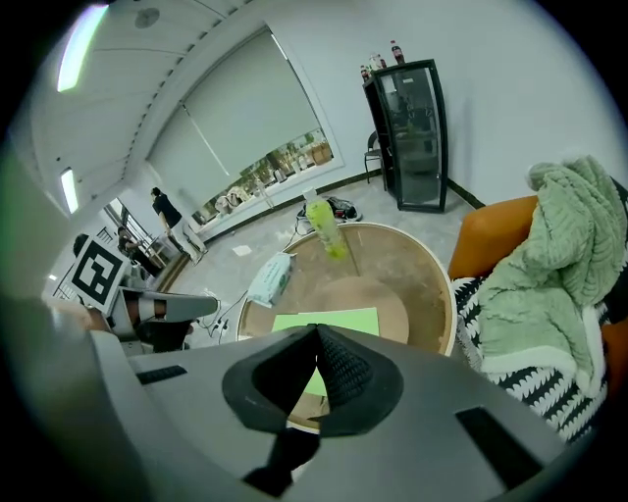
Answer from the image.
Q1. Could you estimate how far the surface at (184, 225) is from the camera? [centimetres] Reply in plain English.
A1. 259 centimetres, roughly.

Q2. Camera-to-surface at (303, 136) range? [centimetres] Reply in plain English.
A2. Roughly 171 centimetres from the viewpoint.

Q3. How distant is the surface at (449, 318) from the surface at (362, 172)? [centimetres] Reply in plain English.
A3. It's about 207 centimetres.

